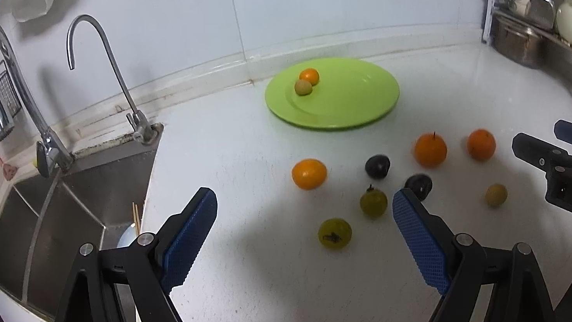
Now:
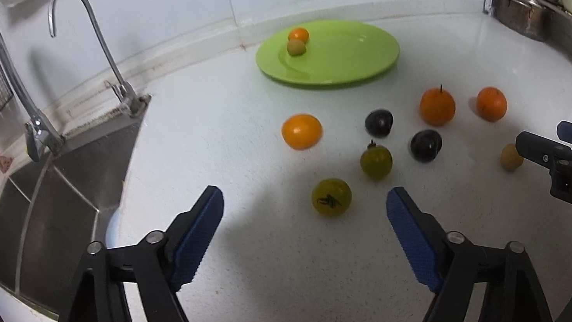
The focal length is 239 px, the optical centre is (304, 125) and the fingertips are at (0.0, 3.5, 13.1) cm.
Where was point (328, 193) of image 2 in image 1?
[332, 231]
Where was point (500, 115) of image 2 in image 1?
[489, 155]
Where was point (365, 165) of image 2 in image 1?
[364, 206]
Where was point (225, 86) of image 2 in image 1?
[236, 122]
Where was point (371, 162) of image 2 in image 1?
[369, 203]
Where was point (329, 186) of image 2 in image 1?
[333, 225]
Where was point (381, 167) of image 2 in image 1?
[378, 207]
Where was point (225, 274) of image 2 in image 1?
[243, 296]
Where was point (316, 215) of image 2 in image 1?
[321, 248]
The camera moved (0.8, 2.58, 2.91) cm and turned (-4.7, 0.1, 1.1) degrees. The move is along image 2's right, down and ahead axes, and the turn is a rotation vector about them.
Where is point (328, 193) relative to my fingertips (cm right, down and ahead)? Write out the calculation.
Match in image 1: (332, 231)
Lens distortion: too large to triangulate
Depth ≈ 16.3 cm
Right of the camera ≈ 1.7 cm
Down from the camera ≈ 4.8 cm
From the fingertips = (right, down, depth) - fingertips = (1.7, 4.8, 16.3) - (0.0, 3.5, 13.1) = (1.7, 1.3, 3.2) cm
Would the fingertips close on that exact spot? no
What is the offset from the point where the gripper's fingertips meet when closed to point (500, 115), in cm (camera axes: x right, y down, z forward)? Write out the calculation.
Match in image 1: (489, 155)
Lens distortion: too large to triangulate
Depth ≈ 20.3 cm
Right of the camera ≈ 22.2 cm
Down from the camera ≈ -1.2 cm
From the fingertips = (right, down, depth) - fingertips = (22.2, -1.2, 20.3) - (0.0, 3.5, 13.1) = (22.2, -4.7, 7.2) cm
Would the fingertips close on that exact spot? no
